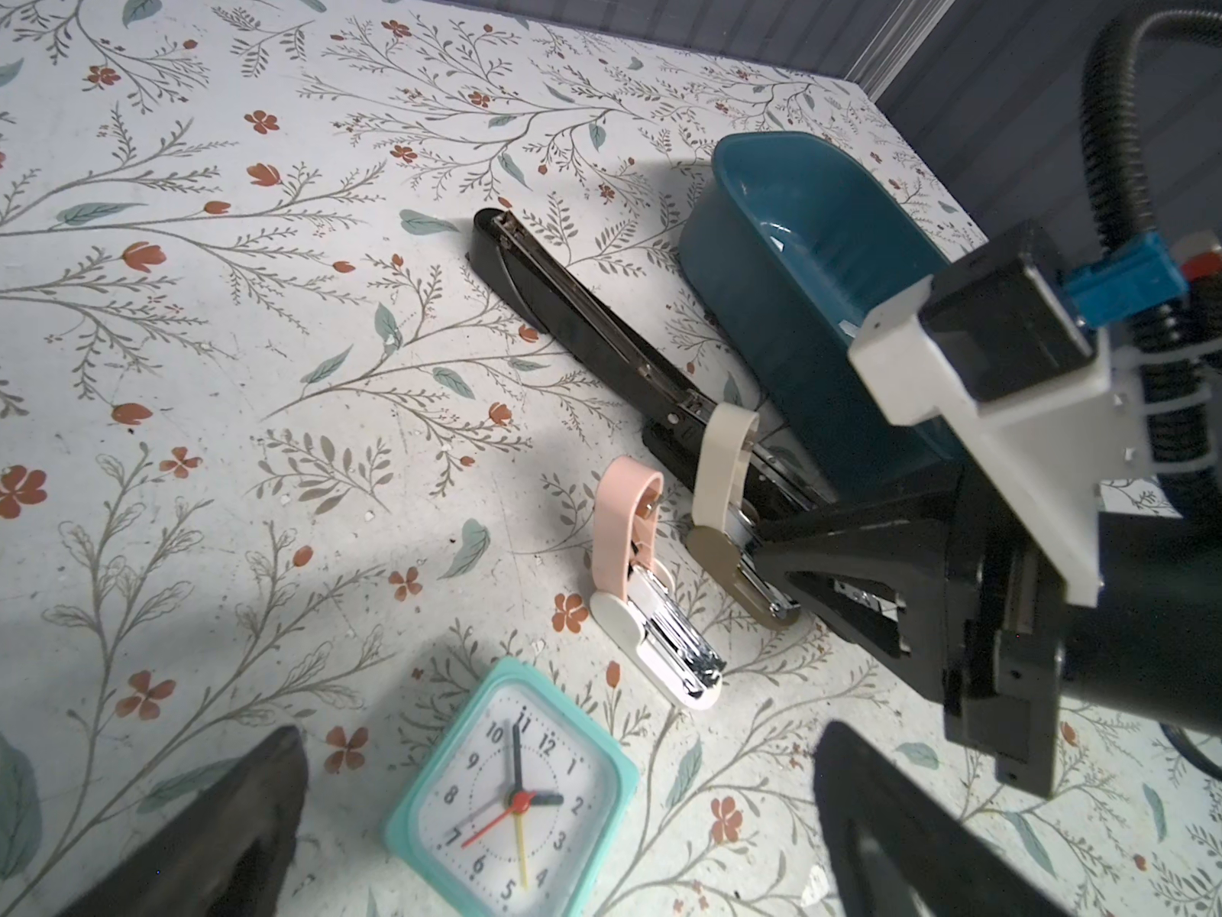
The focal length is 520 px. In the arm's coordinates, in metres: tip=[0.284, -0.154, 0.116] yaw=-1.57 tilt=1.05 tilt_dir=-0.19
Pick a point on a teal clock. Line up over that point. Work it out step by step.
Teal clock: pixel (505, 819)
Spot straight below the gripper: (470, 774)
Offset right in the picture ≈ 0.011 m
Offset up in the picture ≈ -0.011 m
Picture right, in the arm's axes = (cos(yaw), sin(yaw)) = (cos(-1.57), sin(-1.57)) = (0.001, -1.000)
Picture up, in the arm's axes = (-sin(yaw), cos(yaw)) = (1.000, 0.001)
Move = offset right × picture right + offset up × picture up = 0.011 × (0.001, -1.000) + (-0.011) × (1.000, 0.001) = (-0.011, -0.011) m
Goal = tip + move = (0.284, -0.154) + (-0.011, -0.011) = (0.273, -0.165) m
Length of the move = √((-0.011)² + (-0.011)²) = 0.016 m
Lined up to begin with (within 0.02 m)? 0.016 < 0.02, so yes
